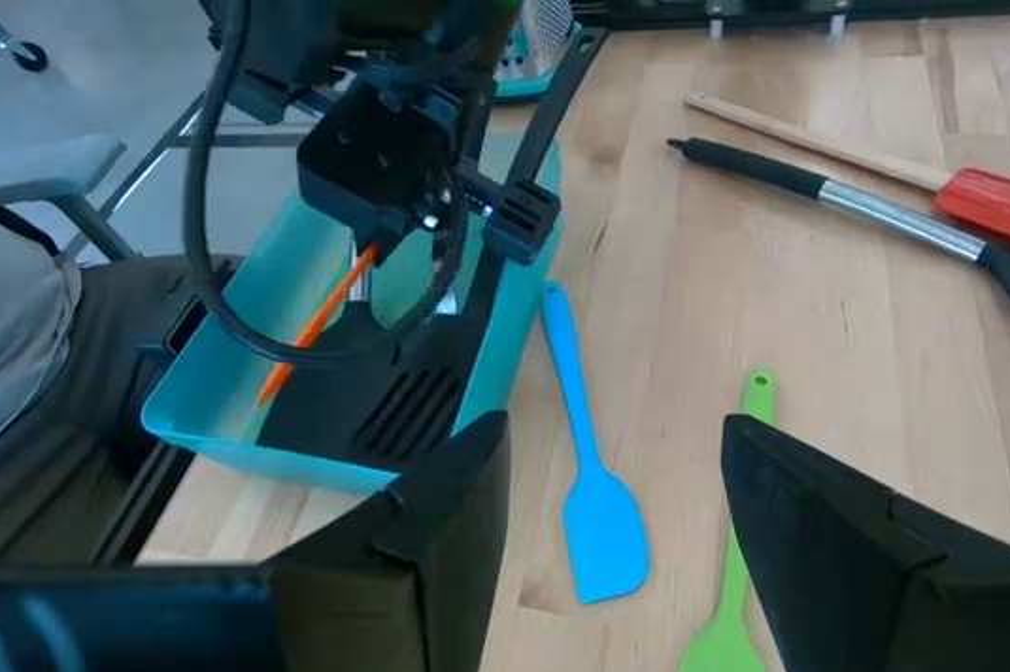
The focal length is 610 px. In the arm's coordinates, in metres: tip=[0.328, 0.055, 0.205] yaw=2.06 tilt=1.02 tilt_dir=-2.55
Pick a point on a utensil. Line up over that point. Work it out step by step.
Utensil: pixel (603, 525)
Going straight down, the gripper lands at: (669, 663)
Error right in the image ≈ -0.028 m
Error up in the image ≈ 0.065 m
Image right, in the arm's axes = (cos(yaw), sin(yaw)) = (cos(2.06), sin(2.06)) = (-0.470, 0.883)
Image up, in the arm's axes = (-sin(yaw), cos(yaw)) = (-0.883, -0.470)
Move = error right × image right + error up × image up = -0.028 × (-0.470, 0.883) + 0.065 × (-0.883, -0.470) = (-0.044, -0.055) m
Goal = tip + move = (0.328, 0.055) + (-0.044, -0.055) = (0.284, 0.000) m
Distance to move = √((-0.044)² + (-0.055)²) = 0.070 m
Lined up to begin with (within 0.02 m)? 0.070 ≥ 0.02, so no
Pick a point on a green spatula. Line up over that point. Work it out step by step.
Green spatula: pixel (722, 652)
Going straight down, the gripper lands at: (669, 663)
Error right in the image ≈ 0.024 m
Error up in the image ≈ 0.003 m
Image right, in the arm's axes = (cos(yaw), sin(yaw)) = (cos(2.06), sin(2.06)) = (-0.470, 0.883)
Image up, in the arm's axes = (-sin(yaw), cos(yaw)) = (-0.883, -0.470)
Move = error right × image right + error up × image up = 0.024 × (-0.470, 0.883) + 0.003 × (-0.883, -0.470) = (-0.014, 0.020) m
Goal = tip + move = (0.328, 0.055) + (-0.014, 0.020) = (0.314, 0.075) m
Distance to move = √((-0.014)² + 0.020²) = 0.024 m
Lined up to begin with (within 0.02 m)? 0.024 ≥ 0.02, so no
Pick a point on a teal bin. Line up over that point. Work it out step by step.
Teal bin: pixel (201, 414)
Going straight down, the gripper lands at: (669, 663)
Error right in the image ≈ -0.275 m
Error up in the image ≈ 0.142 m
Image right, in the arm's axes = (cos(yaw), sin(yaw)) = (cos(2.06), sin(2.06)) = (-0.470, 0.883)
Image up, in the arm's axes = (-sin(yaw), cos(yaw)) = (-0.883, -0.470)
Move = error right × image right + error up × image up = -0.275 × (-0.470, 0.883) + 0.142 × (-0.883, -0.470) = (0.004, -0.310) m
Goal = tip + move = (0.328, 0.055) + (0.004, -0.310) = (0.332, -0.255) m
Distance to move = √(0.004² + (-0.310)²) = 0.310 m
Lined up to begin with (within 0.02 m)? 0.310 ≥ 0.02, so no
